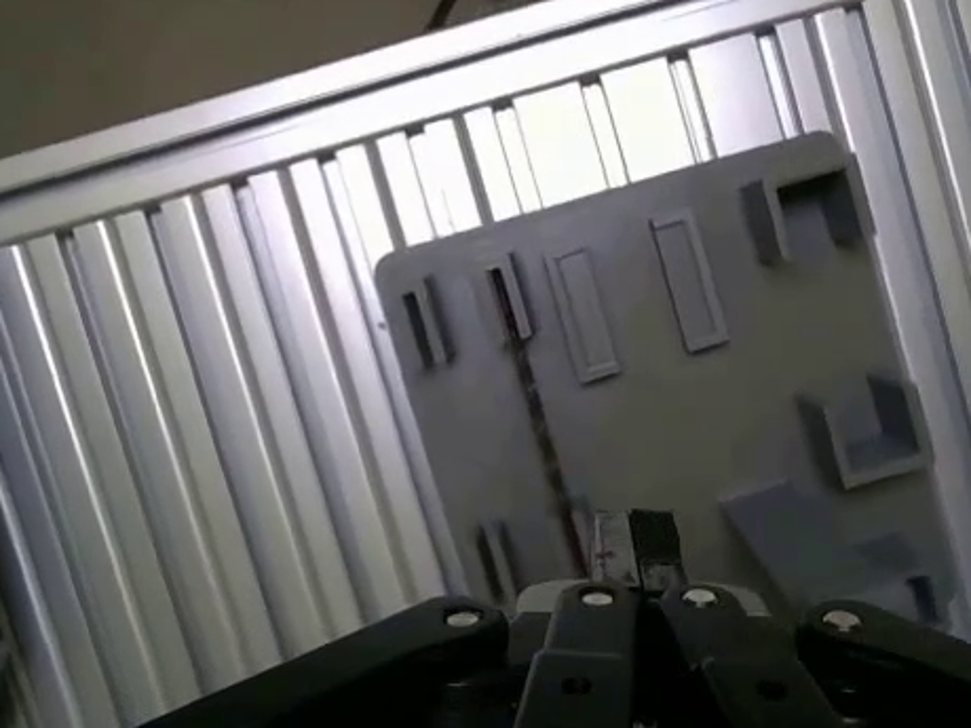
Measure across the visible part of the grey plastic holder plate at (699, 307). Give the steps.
Physical size ≈ 20.4 cm
Edges: (443, 493), (899, 370)
Apparent size = √((899 - 443)² + (493 - 370)²) = 472 px
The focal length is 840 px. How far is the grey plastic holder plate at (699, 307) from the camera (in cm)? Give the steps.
Distance from the camera = focal length · physical size / apparent size = 840 · 20.4 / 472 = 36.3 cm
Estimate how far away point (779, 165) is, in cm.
35.5
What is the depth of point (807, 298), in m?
0.36
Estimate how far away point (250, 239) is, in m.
0.36
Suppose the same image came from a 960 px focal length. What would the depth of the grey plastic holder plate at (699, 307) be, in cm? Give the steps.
Distance from the camera = focal length · physical size / apparent size = 960 · 20.4 / 472 = 41.5 cm
